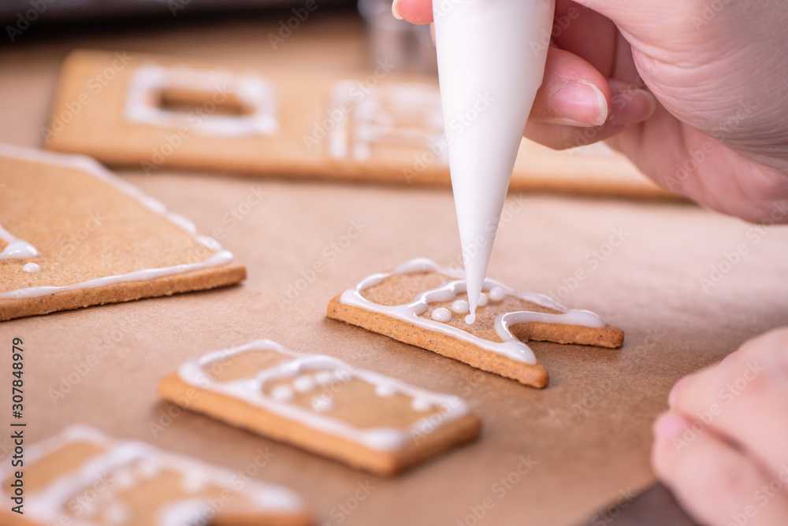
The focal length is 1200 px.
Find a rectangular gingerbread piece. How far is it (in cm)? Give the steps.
Pixel: (290, 126)
Endpoints: (58, 98), (668, 192)
Size in the image = √((668 - 58)² + (192 - 98)²) = 617 px
Physical size ≈ 17.9 cm
Distance from the camera = focal length · physical size / size in the image = 1200 · 17.9 / 617 = 34.8 cm
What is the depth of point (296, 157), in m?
0.335
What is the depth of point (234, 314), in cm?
24.1
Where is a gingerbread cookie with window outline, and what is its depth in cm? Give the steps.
Pixel: (321, 406)
Endpoints: (168, 375), (475, 437)
Size in the image = √((475 - 168)² + (437 - 375)²) = 313 px
Physical size ≈ 5.2 cm
Distance from the camera = focal length · physical size / size in the image = 1200 · 5.2 / 313 = 19.9 cm
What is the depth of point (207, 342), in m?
0.228
